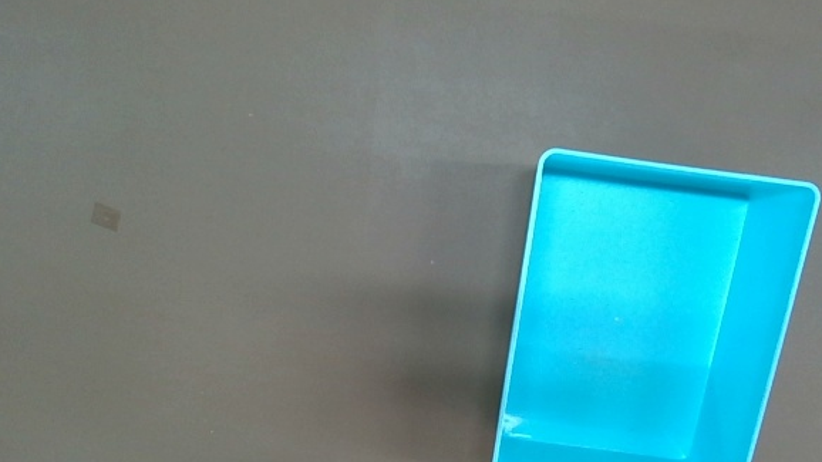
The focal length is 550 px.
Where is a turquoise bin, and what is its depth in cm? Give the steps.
Position in the image: (660, 276)
Edge pixels: (516, 315), (779, 355)
Size in pixels = √((779 − 516)² + (355 − 315)²) = 266 px
True size ≈ 25.3 cm
Distance from the camera = focal length × true size ÷ size in pixels = 550 × 25.3 ÷ 266 = 52.3 cm
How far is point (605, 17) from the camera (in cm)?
52.8
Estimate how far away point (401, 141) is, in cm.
55.8
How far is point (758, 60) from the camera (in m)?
0.53
